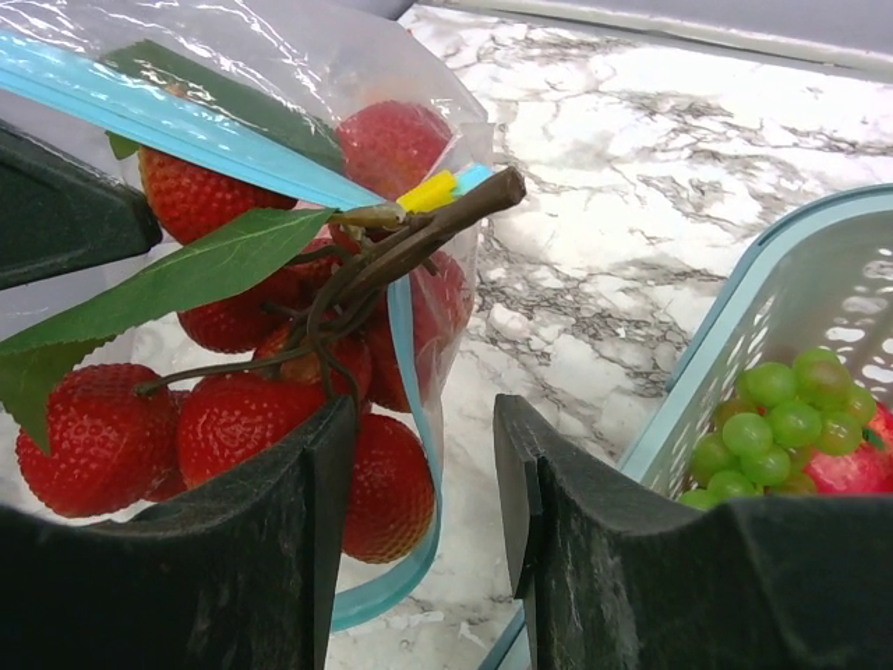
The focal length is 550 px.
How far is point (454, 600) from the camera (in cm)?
33.4
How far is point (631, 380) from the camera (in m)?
0.374
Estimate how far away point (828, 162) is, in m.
0.419
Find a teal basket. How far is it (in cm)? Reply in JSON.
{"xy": [811, 285], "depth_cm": 22.6}
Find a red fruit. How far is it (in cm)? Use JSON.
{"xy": [113, 433], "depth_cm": 12.7}
